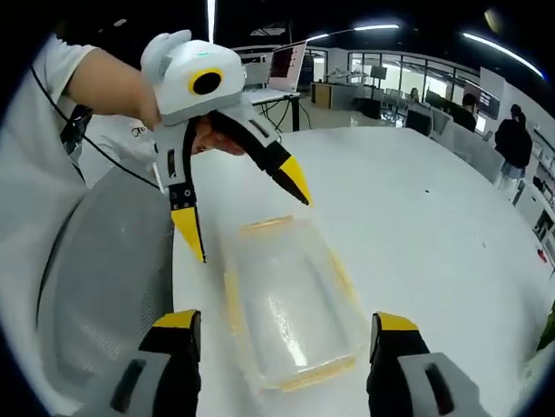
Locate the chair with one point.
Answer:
(100, 280)

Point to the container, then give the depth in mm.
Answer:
[290, 298], 226 mm

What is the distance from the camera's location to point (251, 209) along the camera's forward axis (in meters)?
0.366

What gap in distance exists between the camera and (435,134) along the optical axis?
1506 millimetres

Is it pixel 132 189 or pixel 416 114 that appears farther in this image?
pixel 416 114

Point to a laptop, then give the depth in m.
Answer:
(287,66), 0.668 m

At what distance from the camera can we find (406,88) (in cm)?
352.9

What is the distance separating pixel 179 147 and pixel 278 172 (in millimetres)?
97

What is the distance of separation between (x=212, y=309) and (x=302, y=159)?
17.00 inches

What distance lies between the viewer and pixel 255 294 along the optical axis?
0.233 meters

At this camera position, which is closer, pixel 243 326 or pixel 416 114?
pixel 243 326

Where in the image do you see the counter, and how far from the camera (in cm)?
[426, 225], 30.1 cm

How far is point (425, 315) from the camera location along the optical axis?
17.4 cm

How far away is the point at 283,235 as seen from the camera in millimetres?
310

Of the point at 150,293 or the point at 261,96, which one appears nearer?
the point at 150,293

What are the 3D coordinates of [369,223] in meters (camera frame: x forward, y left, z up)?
(0.319, -0.168, -0.025)

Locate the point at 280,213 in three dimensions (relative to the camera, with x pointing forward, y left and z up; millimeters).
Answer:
(350, -6, -10)

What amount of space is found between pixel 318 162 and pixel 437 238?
35.3 centimetres

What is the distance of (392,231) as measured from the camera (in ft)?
0.982

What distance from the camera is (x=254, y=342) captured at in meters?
0.183

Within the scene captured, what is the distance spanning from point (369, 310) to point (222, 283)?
0.669 ft
